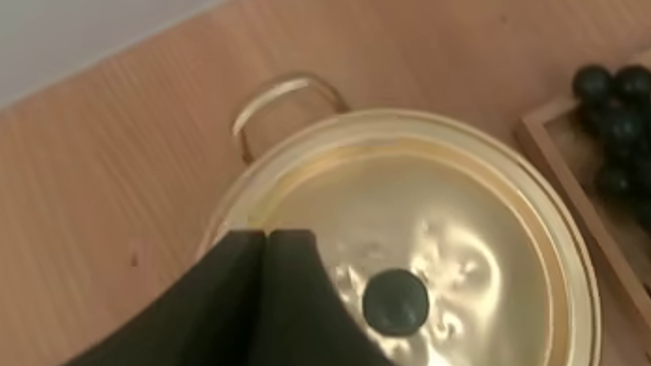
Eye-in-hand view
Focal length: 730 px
From the image, the width of the black knob is estimated at 2.8 cm.
By my estimate, the black knob is 29.8 cm from the camera.
